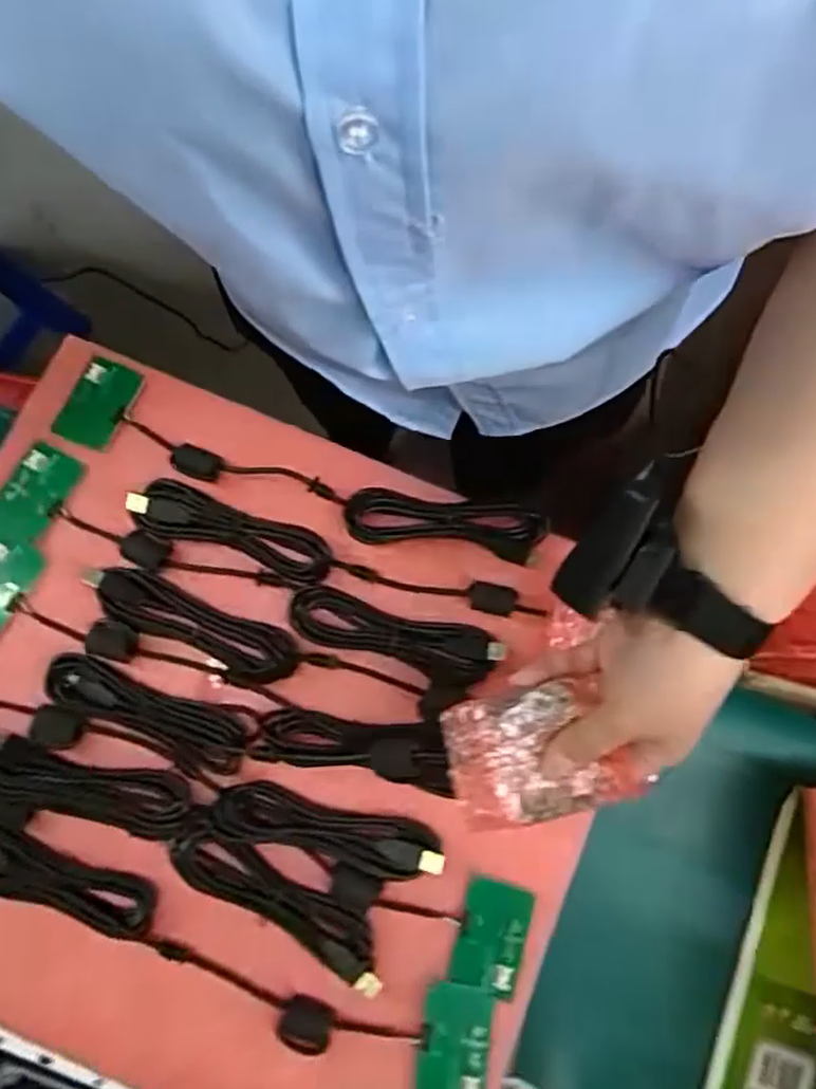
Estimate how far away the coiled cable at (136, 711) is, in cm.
49.7
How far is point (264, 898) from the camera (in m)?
0.462
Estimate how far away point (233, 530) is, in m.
0.502
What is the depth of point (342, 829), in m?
0.474
